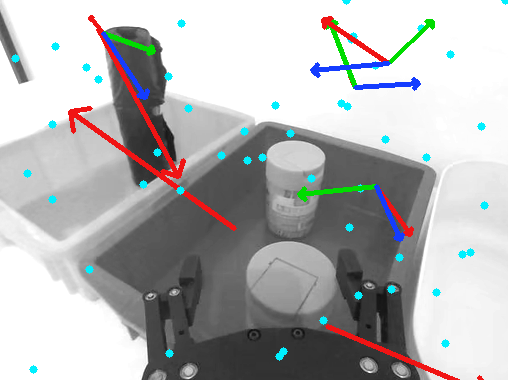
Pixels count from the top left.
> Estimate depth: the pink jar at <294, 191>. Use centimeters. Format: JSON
{"estimate_cm": 27}
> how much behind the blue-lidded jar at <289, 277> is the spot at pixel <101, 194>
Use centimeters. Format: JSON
{"estimate_cm": 19}
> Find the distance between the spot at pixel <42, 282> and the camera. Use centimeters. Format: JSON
{"estimate_cm": 27}
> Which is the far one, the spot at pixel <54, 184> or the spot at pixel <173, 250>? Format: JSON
{"estimate": "spot at pixel <54, 184>"}
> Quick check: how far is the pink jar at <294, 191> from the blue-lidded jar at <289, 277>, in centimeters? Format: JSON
{"estimate_cm": 11}
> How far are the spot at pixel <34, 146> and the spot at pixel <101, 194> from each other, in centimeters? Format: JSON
{"estimate_cm": 8}
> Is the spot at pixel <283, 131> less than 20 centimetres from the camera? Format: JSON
{"estimate": false}
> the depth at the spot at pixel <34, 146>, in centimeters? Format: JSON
{"estimate_cm": 33}
